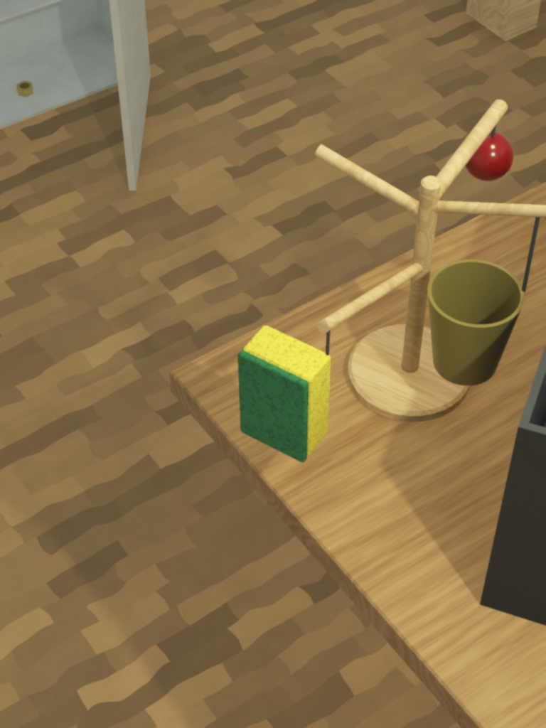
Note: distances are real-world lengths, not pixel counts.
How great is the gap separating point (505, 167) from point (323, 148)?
6.64 inches

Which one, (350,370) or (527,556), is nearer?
(527,556)

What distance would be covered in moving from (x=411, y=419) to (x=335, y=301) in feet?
0.53

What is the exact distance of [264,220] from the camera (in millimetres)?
2619

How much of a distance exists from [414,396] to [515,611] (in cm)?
22.3

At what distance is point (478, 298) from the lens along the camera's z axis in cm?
110.2

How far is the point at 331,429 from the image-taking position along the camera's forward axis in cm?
116.6

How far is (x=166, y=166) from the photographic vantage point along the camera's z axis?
2.73m

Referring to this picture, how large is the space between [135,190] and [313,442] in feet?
5.63

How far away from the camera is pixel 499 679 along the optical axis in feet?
3.29

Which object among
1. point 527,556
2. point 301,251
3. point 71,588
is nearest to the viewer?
point 527,556

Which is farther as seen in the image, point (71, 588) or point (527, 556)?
point (71, 588)

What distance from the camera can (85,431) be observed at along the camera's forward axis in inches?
88.98

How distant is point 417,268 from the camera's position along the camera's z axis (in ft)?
3.57

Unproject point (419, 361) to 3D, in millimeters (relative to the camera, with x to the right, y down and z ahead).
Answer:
(130, -2, 1187)

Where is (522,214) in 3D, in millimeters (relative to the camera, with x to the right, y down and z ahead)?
(188, -112, 1002)

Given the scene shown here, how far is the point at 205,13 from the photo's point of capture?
3.10 meters
